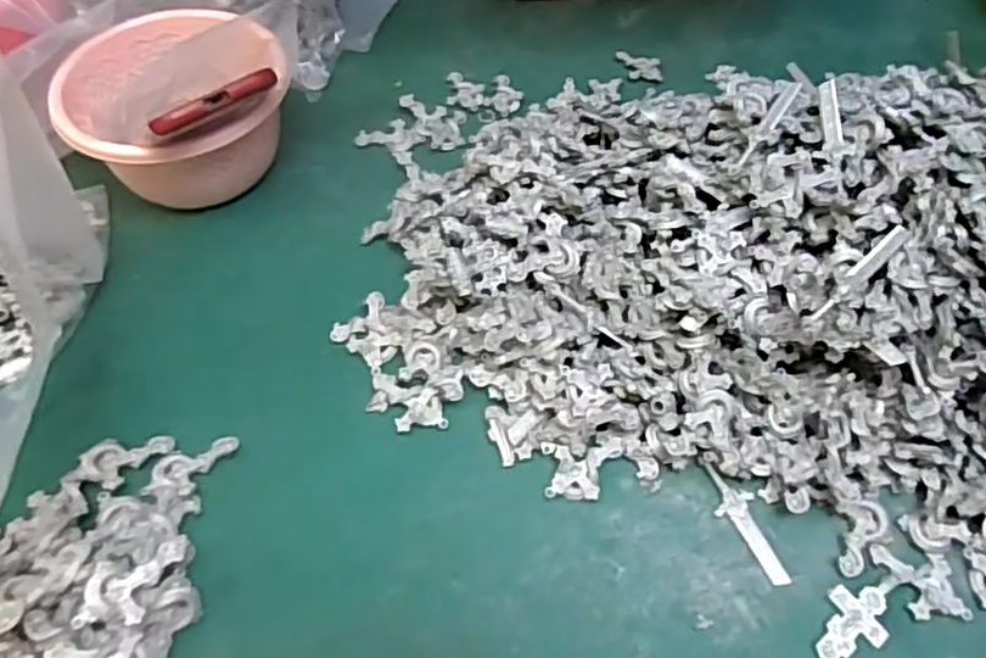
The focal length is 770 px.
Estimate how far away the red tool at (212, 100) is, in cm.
46.0
